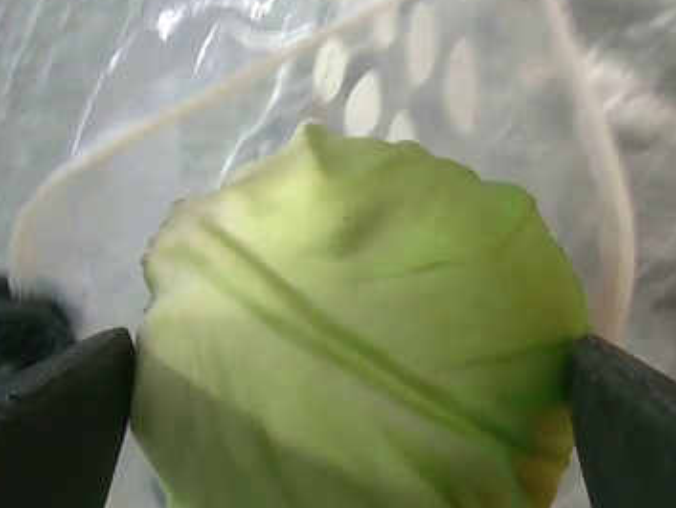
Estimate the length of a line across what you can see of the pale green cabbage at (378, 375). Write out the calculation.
Real size ≈ 8.1 cm
Opposite edges: (138, 342), (565, 402)
Size in the image = √((565 − 138)² + (402 − 342)²) = 431 px
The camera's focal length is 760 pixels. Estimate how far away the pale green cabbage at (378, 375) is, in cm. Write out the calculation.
Depth = focal length × real size / size in the image = 760 × 8.1 / 431 = 14.3 cm
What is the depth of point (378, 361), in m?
0.129
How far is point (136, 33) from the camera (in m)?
0.461
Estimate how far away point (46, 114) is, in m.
0.527
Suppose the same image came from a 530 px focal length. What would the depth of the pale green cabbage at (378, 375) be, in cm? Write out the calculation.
Depth = focal length × real size / size in the image = 530 × 8.1 / 431 = 10.0 cm
